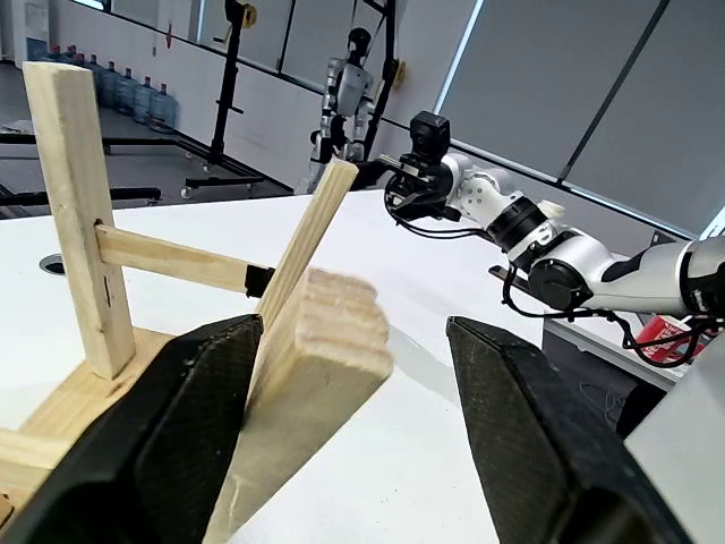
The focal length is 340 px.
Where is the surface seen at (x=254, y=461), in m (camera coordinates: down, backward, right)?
(0.044, -0.093, -0.029)

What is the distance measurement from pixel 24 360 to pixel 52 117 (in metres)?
0.226

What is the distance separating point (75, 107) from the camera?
0.595 ft

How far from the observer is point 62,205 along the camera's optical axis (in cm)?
20.0

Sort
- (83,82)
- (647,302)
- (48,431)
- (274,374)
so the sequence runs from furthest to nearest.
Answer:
(647,302) > (48,431) > (83,82) > (274,374)

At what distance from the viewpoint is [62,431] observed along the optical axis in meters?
0.246

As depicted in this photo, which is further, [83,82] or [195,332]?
[83,82]

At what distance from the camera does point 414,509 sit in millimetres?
297

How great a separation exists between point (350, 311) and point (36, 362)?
35.2 centimetres

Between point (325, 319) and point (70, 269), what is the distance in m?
0.237

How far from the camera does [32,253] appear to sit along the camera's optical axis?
0.399m

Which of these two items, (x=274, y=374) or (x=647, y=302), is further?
(x=647, y=302)

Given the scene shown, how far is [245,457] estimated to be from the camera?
92 millimetres

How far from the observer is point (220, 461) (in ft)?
0.250

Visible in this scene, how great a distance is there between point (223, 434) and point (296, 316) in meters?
0.031

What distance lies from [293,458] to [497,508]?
0.160 feet

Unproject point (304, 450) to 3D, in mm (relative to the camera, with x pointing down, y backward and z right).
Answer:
(39, -87, -15)

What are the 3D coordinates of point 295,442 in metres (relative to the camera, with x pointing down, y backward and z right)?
(0.036, -0.084, -0.016)

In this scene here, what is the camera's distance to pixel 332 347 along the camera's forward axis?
0.224 feet

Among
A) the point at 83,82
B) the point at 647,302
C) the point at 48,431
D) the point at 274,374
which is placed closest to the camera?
the point at 274,374

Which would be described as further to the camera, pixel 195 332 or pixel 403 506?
pixel 403 506

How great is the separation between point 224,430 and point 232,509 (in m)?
0.051

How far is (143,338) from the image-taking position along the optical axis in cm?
32.1
